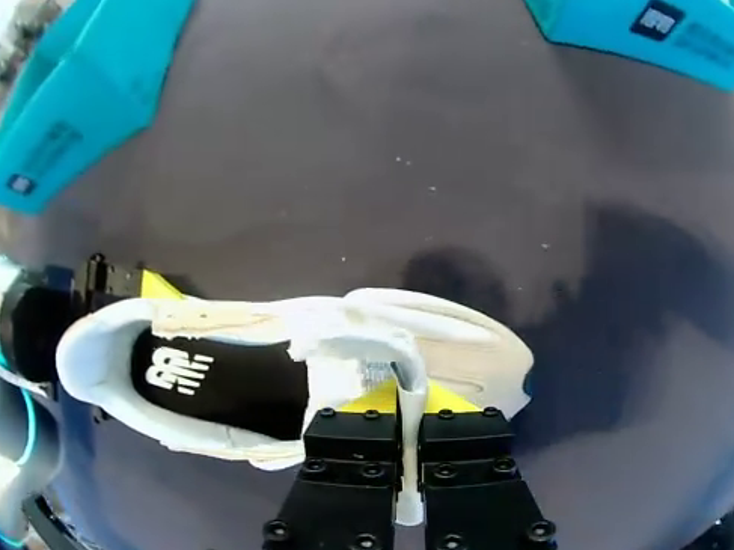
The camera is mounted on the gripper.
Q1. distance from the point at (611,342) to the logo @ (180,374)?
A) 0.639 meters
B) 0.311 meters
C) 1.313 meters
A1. B

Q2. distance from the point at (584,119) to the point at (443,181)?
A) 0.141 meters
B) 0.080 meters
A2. A

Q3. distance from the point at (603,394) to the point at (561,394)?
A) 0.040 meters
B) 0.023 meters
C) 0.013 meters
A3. A

